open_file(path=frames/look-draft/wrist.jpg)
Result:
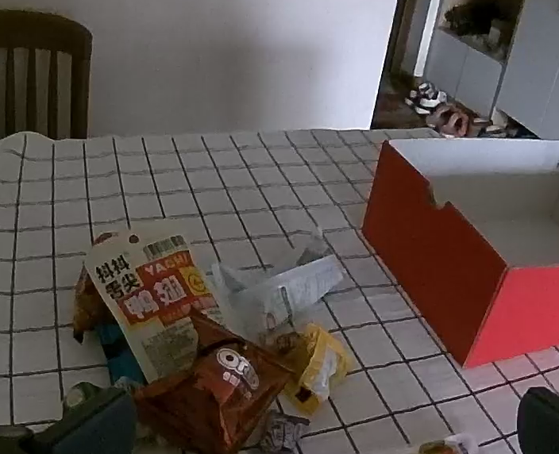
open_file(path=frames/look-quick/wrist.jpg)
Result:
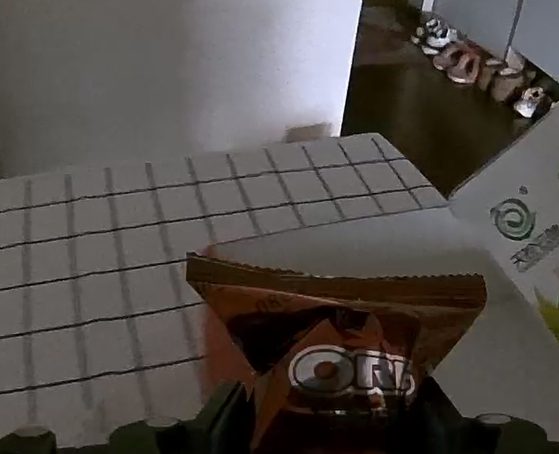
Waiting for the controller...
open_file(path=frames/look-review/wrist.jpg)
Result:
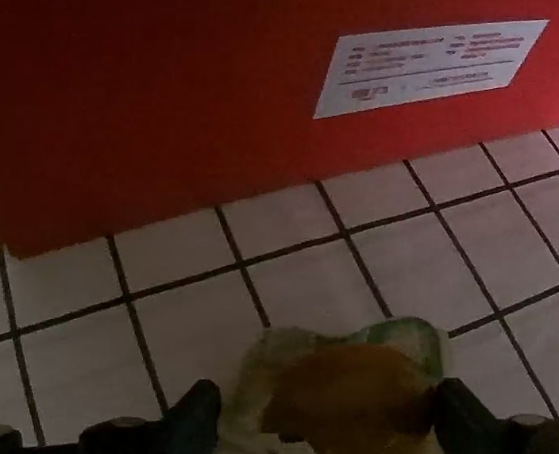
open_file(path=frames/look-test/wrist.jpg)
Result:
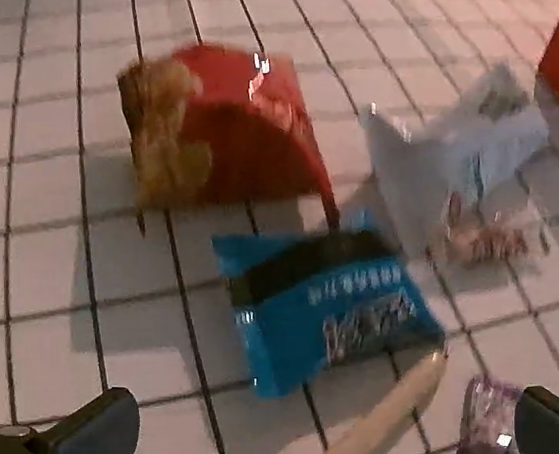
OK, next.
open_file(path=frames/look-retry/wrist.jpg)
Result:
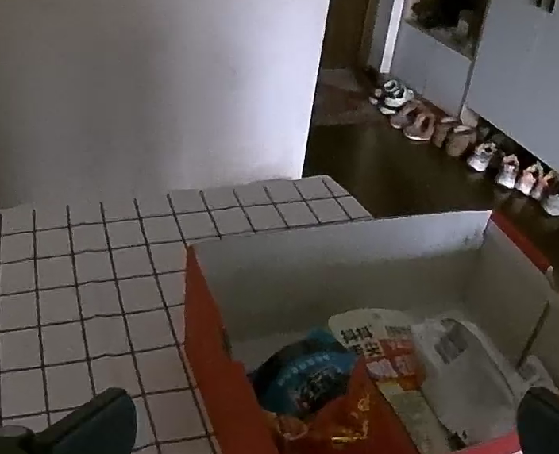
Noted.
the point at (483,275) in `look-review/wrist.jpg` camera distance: 20.2 cm.
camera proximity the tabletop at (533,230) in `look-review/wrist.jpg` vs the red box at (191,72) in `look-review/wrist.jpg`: The red box.
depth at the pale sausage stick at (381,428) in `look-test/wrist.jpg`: 20.8 cm.
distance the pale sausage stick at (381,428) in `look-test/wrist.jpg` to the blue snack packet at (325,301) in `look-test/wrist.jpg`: 5.2 cm.
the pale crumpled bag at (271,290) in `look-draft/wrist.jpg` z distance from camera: 47.3 cm.
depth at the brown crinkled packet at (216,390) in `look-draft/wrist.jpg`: 34.3 cm.
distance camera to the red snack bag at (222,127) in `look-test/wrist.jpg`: 23.8 cm.
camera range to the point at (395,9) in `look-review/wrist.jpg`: 14.9 cm.
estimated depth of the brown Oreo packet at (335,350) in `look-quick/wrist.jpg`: 12.8 cm.
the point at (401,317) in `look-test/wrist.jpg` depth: 22.2 cm.
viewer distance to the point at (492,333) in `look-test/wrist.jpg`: 24.8 cm.
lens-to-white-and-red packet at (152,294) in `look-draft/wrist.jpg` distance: 41.4 cm.
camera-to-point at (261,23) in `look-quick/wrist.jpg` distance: 117.6 cm.
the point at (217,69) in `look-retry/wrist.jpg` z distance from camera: 128.6 cm.
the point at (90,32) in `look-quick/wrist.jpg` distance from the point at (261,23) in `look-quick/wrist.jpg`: 34.6 cm.
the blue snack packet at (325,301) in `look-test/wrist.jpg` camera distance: 21.3 cm.
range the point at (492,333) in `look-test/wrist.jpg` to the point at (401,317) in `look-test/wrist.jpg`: 5.6 cm.
